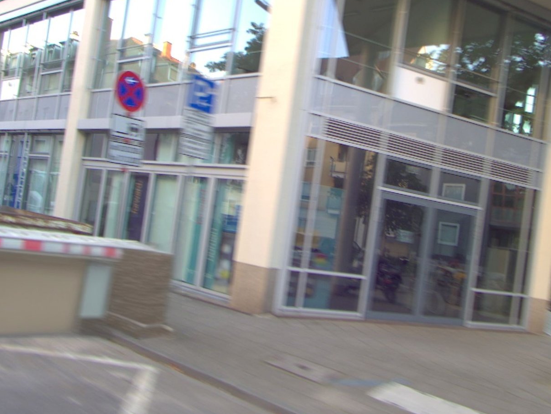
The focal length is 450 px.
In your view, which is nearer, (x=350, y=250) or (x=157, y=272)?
(x=157, y=272)

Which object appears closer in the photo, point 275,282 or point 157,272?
point 275,282

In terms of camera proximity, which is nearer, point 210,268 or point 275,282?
point 275,282

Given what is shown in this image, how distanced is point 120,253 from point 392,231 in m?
16.9

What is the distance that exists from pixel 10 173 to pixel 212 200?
8.74 metres

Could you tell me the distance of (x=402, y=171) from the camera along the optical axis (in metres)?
10.6

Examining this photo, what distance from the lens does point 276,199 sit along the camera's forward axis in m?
7.47

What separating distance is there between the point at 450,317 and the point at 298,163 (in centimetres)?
431

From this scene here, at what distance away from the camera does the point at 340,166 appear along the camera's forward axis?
11409 mm

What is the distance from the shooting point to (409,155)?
8.43 metres

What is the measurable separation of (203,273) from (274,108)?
127 inches

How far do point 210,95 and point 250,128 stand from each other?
8.38 ft

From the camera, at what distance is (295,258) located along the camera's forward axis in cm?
787

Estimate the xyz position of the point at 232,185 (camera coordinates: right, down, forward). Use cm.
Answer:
(-82, -40, 868)

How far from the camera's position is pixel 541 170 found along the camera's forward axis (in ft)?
31.3

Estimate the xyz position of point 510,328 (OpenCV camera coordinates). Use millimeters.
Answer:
(4949, 2462, 9250)

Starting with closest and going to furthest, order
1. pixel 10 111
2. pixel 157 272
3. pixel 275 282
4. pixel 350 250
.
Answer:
pixel 275 282, pixel 157 272, pixel 350 250, pixel 10 111

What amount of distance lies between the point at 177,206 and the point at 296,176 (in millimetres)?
2805

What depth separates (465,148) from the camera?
8.88 metres

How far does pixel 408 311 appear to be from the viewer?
946cm

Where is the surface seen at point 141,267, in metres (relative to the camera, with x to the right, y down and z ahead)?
(-1.66, 0.72, 5.64)

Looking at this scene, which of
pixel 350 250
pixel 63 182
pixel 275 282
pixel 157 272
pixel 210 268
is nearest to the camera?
pixel 275 282

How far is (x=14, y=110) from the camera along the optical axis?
13.9 meters
